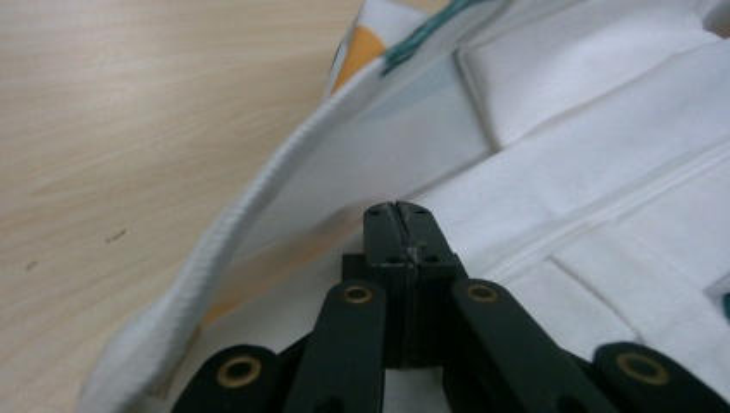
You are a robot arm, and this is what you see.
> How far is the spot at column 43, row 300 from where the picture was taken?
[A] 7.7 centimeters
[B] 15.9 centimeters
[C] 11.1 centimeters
[B] 15.9 centimeters
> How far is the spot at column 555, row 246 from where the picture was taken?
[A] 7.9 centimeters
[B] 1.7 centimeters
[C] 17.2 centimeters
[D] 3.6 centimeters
[C] 17.2 centimeters
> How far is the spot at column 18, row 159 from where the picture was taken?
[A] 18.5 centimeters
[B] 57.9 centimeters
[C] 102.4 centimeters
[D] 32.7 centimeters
[A] 18.5 centimeters
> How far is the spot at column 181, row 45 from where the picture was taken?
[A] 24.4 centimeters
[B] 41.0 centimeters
[A] 24.4 centimeters
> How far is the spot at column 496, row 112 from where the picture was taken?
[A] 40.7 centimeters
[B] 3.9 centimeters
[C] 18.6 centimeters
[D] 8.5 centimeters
[C] 18.6 centimeters
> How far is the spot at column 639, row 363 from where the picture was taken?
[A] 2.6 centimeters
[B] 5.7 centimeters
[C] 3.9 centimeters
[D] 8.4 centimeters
[B] 5.7 centimeters
